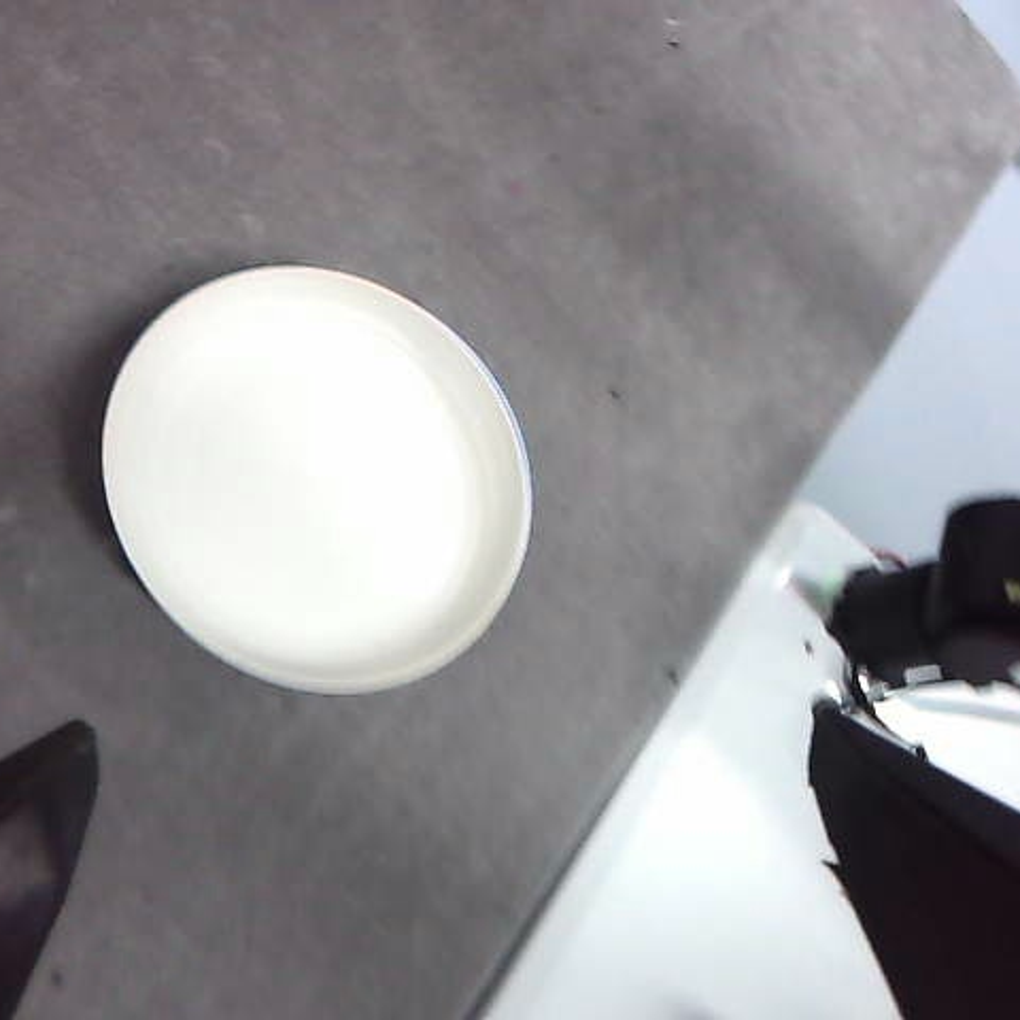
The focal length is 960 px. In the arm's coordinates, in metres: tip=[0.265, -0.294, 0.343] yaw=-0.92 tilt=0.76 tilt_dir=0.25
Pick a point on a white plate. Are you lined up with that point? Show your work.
White plate: pixel (313, 477)
Where the gripper would land, going straight down: (198, 816)
Gap right in the picture ≈ 0.040 m
Gap up in the picture ≈ 0.157 m
Picture right, in the arm's axes = (cos(yaw), sin(yaw)) = (cos(-0.92), sin(-0.92)) = (0.606, -0.796)
Picture up, in the arm's axes = (-sin(yaw), cos(yaw)) = (0.796, 0.606)
Move = gap right × picture right + gap up × picture up = 0.040 × (0.606, -0.796) + 0.157 × (0.796, 0.606) = (0.149, 0.063) m
New position = tip + move = (0.265, -0.294) + (0.149, 0.063) = (0.414, -0.231) m
Length of the move = √(0.149² + 0.063²) = 0.162 m
Lined up (within 0.02 m)? 0.162 ≥ 0.02, so no
